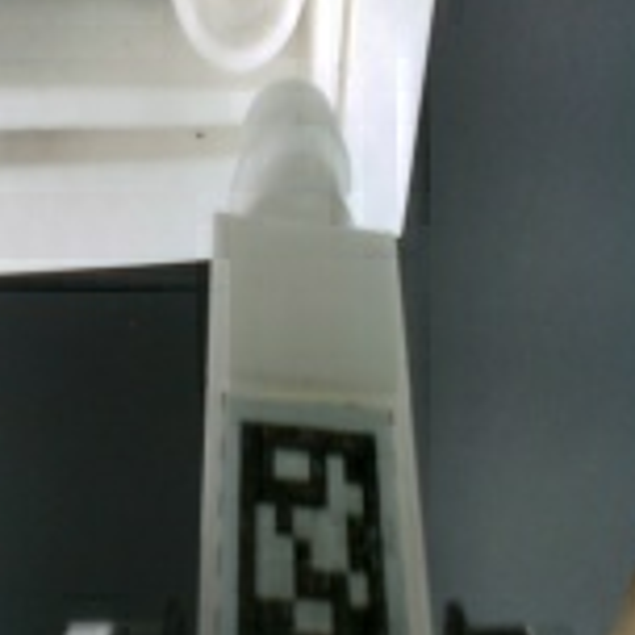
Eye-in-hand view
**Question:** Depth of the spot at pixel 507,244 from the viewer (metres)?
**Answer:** I'd say 0.240m.

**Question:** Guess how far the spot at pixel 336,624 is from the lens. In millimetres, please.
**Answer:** I'd say 76mm.

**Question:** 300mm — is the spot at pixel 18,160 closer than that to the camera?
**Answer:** yes

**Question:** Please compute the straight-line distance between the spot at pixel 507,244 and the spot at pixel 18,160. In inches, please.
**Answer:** My estimate is 6.4in.

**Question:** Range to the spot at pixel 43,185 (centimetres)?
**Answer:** It's about 16.6cm away.

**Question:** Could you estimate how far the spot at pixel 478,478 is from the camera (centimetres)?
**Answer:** Its depth is about 29.3cm.

